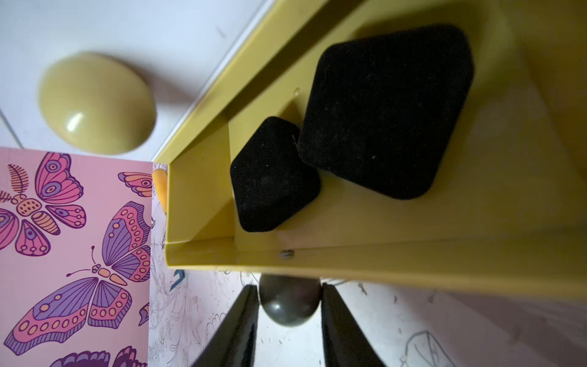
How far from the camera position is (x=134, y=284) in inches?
19.76

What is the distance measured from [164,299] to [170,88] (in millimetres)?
418

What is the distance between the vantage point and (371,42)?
0.253ft

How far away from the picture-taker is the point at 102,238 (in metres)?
0.479

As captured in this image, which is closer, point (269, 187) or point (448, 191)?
point (448, 191)

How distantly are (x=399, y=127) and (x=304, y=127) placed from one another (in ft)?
0.135

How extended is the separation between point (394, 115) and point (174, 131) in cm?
10.8

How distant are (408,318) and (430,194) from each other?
0.178ft

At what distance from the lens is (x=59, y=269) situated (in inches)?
16.75

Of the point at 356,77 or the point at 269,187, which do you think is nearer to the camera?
the point at 356,77

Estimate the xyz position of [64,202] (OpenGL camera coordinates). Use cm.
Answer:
(-49.0, -4.7, -44.8)

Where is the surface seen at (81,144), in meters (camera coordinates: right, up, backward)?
(-0.063, 0.010, -0.062)

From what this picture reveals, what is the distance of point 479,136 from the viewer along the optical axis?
75 mm

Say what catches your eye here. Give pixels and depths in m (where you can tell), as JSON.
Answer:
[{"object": "yellow bottom drawer", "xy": [349, 264]}, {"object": "grey knob", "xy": [289, 307], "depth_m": 0.085}]

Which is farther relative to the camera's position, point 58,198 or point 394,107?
point 58,198

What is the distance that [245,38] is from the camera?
0.207ft

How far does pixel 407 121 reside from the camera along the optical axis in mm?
70

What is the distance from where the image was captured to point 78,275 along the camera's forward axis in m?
0.441
